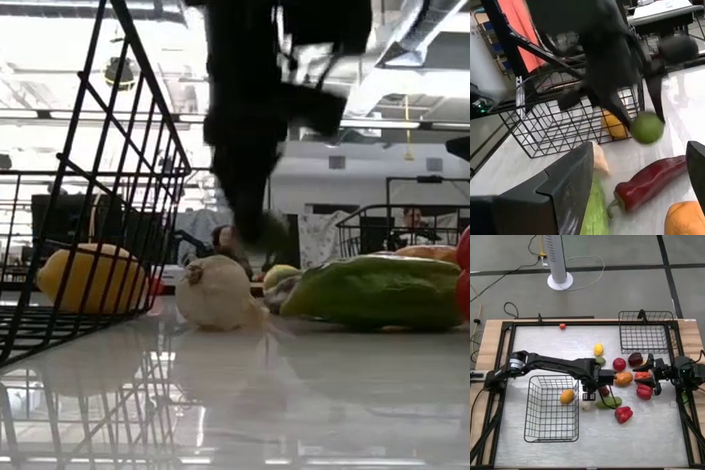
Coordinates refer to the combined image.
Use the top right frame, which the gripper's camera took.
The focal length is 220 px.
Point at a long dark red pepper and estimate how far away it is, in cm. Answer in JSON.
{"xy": [647, 182], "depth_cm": 26.9}
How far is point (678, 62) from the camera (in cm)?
24.9
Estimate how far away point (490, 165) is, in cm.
45.9
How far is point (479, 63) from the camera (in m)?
3.626
